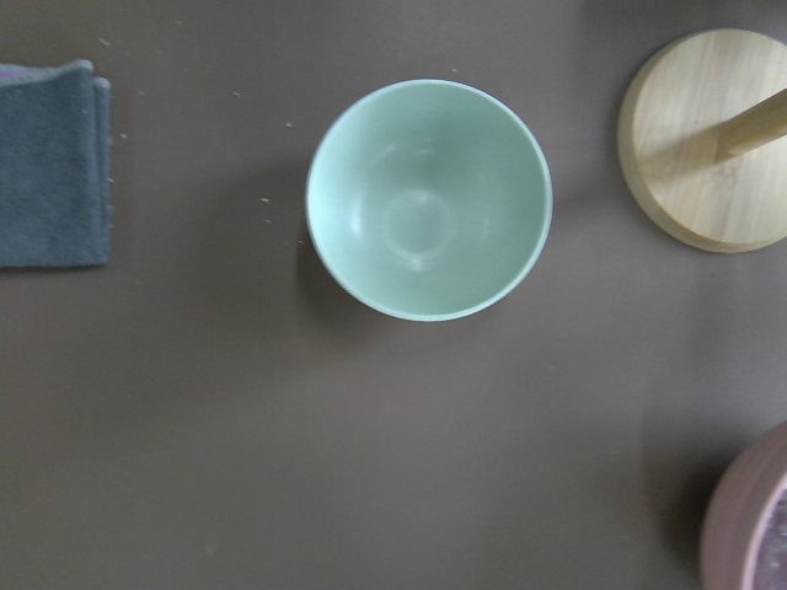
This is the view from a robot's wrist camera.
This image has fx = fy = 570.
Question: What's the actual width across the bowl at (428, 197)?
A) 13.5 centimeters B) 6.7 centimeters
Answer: A)

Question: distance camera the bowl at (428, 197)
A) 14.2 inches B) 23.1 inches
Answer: A)

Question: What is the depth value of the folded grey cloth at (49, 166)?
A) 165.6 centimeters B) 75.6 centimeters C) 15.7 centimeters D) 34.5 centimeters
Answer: D)

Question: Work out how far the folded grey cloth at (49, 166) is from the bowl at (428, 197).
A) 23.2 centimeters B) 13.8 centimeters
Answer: A)

